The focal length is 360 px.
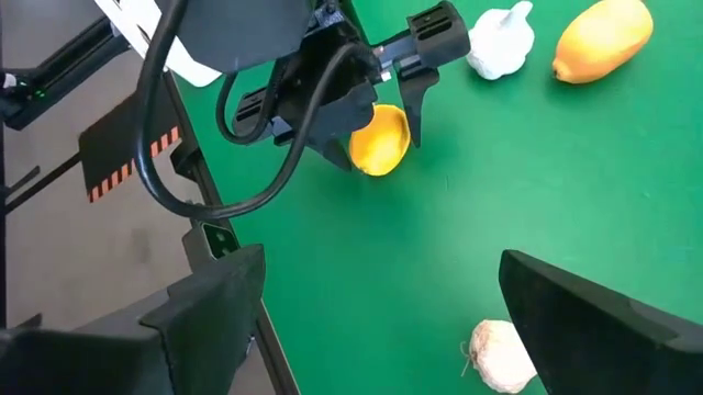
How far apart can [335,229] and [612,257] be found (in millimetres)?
219

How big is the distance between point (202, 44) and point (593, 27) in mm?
286

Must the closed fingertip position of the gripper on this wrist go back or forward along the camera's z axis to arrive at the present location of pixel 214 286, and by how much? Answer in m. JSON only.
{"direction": "back", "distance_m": 0.034}

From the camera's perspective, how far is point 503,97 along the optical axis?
0.326 meters

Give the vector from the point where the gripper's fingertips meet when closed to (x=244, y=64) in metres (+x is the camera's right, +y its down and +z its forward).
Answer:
(-0.059, -0.080, 0.053)

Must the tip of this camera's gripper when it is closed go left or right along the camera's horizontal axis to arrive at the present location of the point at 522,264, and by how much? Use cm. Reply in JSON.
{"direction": "right", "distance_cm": 3.5}

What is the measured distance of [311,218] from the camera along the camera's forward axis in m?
0.346

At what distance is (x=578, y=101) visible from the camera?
302 millimetres

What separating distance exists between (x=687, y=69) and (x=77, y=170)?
2.240 metres

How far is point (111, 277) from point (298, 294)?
150.8 cm

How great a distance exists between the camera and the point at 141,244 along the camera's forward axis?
1.472m

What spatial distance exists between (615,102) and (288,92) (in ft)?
0.877

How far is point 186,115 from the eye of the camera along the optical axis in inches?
17.82

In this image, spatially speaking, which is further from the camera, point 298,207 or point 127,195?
point 127,195

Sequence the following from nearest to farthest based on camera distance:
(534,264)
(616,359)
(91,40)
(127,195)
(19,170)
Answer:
(616,359) → (534,264) → (91,40) → (127,195) → (19,170)

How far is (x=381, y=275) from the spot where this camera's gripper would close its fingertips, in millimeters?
202

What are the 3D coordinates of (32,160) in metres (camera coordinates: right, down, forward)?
(-1.778, -0.216, 1.964)

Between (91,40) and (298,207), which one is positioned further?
(91,40)

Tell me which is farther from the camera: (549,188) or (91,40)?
(91,40)

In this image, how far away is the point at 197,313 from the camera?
67mm

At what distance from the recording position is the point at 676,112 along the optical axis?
27.5 centimetres

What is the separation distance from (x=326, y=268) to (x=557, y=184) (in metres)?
0.206

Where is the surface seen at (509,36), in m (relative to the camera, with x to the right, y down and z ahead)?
(0.135, -0.140, 0.303)

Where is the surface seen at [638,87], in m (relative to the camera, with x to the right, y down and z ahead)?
(0.237, -0.093, 0.290)

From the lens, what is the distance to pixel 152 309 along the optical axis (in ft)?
0.214

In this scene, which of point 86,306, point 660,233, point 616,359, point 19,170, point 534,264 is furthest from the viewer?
point 19,170

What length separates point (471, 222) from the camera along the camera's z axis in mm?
297
